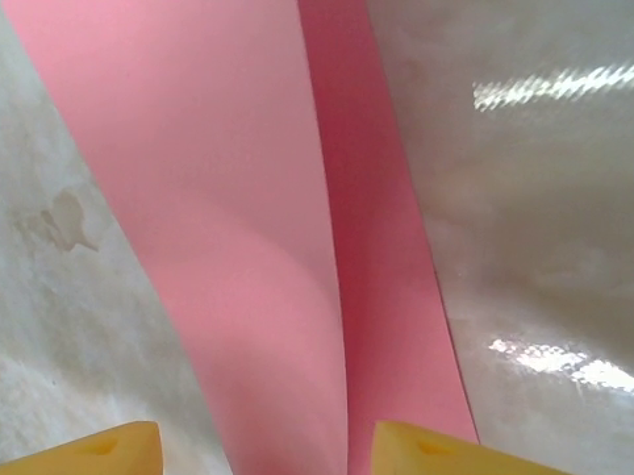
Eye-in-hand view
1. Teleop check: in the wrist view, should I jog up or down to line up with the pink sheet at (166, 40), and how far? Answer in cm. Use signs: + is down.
-6.2
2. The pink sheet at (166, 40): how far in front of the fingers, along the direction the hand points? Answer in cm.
9.0
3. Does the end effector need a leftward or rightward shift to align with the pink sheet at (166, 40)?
left
